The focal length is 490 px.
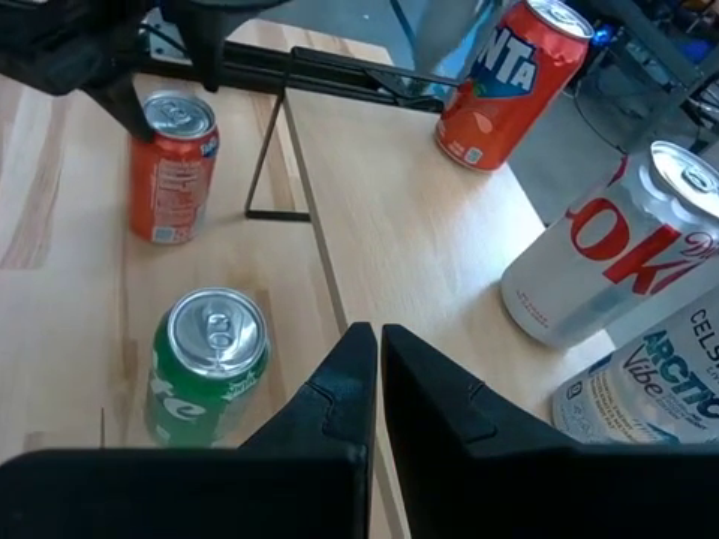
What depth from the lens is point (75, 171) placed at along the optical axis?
0.43 meters

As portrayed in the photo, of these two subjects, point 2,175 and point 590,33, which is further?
point 2,175

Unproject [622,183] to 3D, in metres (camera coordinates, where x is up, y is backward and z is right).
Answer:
(0.043, -0.246, 0.131)

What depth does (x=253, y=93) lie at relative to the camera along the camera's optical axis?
23.73 inches

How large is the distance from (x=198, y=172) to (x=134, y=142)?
4.9 centimetres

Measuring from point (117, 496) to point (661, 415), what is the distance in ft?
0.80

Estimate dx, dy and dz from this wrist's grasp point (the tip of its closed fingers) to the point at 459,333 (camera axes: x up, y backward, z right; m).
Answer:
(-0.020, -0.183, 0.053)

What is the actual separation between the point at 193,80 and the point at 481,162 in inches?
14.72

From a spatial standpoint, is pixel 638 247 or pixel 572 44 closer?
pixel 638 247

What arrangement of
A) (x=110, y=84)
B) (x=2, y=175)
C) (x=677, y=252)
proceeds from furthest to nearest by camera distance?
1. (x=2, y=175)
2. (x=110, y=84)
3. (x=677, y=252)

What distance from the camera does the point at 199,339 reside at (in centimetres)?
25.1

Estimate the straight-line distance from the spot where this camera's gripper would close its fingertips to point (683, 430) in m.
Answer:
0.18

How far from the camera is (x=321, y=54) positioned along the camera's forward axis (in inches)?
25.47

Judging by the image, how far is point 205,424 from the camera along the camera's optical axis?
278 mm

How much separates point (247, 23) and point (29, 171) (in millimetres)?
412

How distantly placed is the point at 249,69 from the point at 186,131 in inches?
11.57

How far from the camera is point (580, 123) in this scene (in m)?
3.06

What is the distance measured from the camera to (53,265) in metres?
0.37

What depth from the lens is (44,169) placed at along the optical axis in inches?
16.54

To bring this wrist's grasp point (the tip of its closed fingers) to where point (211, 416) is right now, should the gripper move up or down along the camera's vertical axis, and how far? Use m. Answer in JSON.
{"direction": "down", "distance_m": 0.065}

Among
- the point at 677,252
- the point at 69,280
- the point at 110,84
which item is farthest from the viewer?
the point at 69,280

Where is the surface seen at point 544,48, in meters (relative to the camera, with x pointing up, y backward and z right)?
(0.145, -0.321, 0.121)

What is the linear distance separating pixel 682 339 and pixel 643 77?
12.582ft

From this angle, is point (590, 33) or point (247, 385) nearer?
point (247, 385)

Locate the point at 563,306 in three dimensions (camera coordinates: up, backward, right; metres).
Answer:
(-0.021, -0.280, 0.116)

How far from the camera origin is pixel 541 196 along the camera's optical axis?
2.37 meters

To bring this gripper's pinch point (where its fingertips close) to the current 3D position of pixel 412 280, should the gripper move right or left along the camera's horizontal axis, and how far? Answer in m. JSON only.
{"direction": "right", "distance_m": 0.026}
